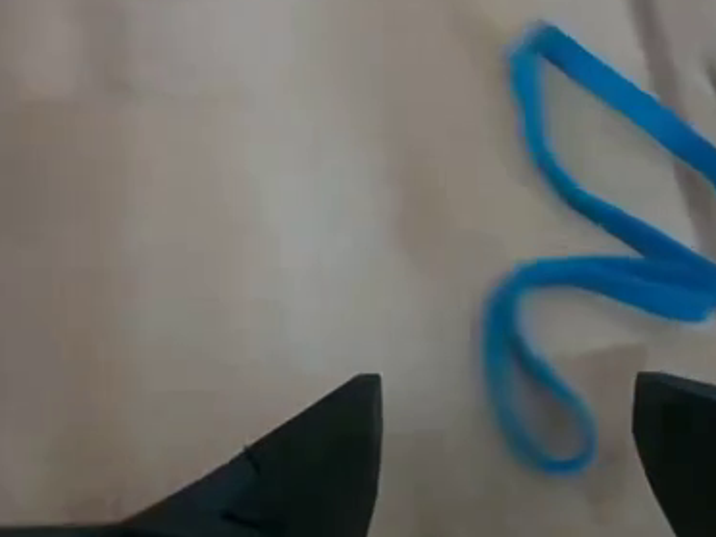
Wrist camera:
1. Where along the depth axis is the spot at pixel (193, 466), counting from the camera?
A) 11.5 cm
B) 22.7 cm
A
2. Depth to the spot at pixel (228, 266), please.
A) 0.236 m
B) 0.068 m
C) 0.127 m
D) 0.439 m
C
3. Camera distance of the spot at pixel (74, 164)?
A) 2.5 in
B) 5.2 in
B
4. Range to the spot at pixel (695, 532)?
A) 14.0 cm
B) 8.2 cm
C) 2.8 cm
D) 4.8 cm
B
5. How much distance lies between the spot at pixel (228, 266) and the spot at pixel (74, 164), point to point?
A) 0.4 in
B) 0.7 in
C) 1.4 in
C
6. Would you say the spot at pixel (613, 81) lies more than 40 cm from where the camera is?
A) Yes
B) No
B
